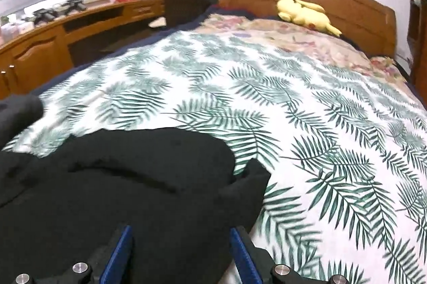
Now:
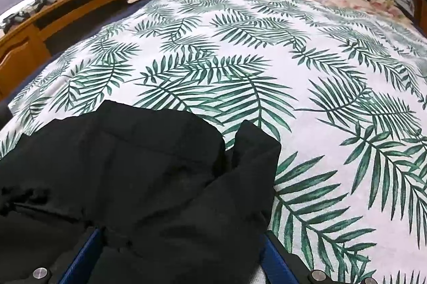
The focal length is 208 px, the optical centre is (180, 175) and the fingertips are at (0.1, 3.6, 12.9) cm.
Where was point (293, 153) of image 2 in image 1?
[274, 183]
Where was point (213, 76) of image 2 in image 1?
[228, 124]
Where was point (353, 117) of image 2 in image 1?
[319, 165]
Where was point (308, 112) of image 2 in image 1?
[288, 159]
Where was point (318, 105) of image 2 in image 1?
[296, 155]
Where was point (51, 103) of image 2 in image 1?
[95, 113]
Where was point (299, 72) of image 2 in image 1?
[287, 130]
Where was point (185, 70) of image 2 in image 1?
[208, 115]
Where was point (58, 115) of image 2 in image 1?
[105, 126]
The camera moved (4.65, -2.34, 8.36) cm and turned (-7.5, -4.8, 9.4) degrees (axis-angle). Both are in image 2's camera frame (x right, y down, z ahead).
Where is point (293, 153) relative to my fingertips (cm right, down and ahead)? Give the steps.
In image 1: (274, 183)
Lens distortion: too large to triangulate
Depth by eye: about 13.5 cm
Right of the camera: about 8.2 cm
Down from the camera: about -1.6 cm
Offset = (right, down, depth) - fingertips = (8.2, -1.6, 13.5) - (0.1, 3.6, 12.9) = (8.1, -5.2, 0.6) cm
Between the fingers? no
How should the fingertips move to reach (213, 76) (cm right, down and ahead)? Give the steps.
In image 1: (228, 124)
Lens distortion: noticeable, but triangulation still works here
Without the rotation = (228, 124) rotated by (7.5, 4.8, -9.4) degrees = (237, 83)
Parallax in x = 237 - 213 = 24 px
Pixels from centre = 237 - 180 = 57 px
Depth = (focal length * move right - pixels from centre * move ahead) / parallax = (208 * 4.65 - 57 * 8.36) / 24 = (967.2 - 476.52) / 24 = 490.68 / 24 = 20.4 cm
Right of the camera: about 3.6 cm
Down from the camera: about -10.6 cm
Offset = (right, down, depth) - fingertips = (3.6, -10.6, 20.4) - (0.1, 3.6, 12.9) = (3.5, -14.2, 7.5) cm
Between the fingers? no
